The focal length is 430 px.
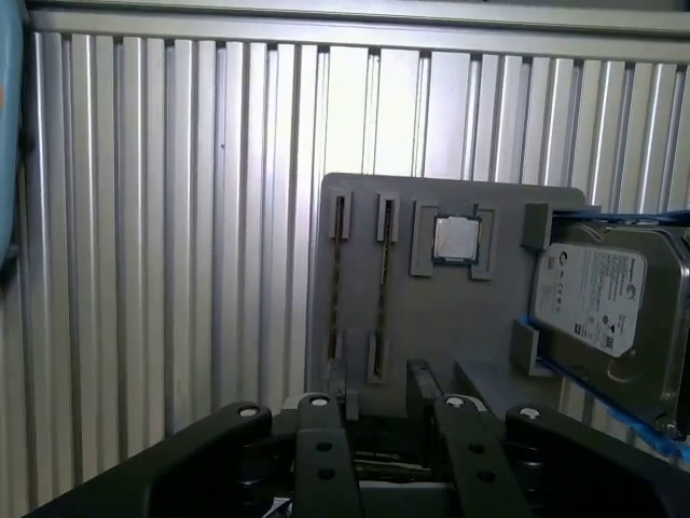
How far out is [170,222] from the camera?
0.34 m

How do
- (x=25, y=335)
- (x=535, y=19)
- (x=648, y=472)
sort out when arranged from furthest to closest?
(x=25, y=335), (x=535, y=19), (x=648, y=472)

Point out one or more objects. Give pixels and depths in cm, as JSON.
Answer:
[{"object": "grey holder", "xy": [453, 323], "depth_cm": 34.0}, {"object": "square CPU chip", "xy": [456, 239], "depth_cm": 32.0}, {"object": "hard drive", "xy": [604, 297], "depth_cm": 24.4}, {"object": "ram", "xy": [383, 290], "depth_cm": 33.4}]

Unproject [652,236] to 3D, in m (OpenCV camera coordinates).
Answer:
(0.154, -0.014, 0.211)

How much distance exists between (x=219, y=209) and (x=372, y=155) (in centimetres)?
12.9

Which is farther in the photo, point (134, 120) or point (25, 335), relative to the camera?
point (25, 335)

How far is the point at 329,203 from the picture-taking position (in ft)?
1.07

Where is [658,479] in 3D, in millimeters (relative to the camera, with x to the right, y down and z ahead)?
(60, 42, 82)

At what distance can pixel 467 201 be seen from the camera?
0.33m

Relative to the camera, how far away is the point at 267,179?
33.6 centimetres

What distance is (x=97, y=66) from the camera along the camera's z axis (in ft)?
1.07

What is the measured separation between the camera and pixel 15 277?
0.35 m

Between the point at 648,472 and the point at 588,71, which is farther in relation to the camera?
the point at 588,71

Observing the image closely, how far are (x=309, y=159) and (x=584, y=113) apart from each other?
0.22 m

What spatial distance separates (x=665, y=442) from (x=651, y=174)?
0.735ft

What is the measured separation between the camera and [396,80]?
0.33 m

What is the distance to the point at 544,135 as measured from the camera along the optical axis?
330 millimetres

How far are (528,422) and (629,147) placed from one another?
12.29 inches
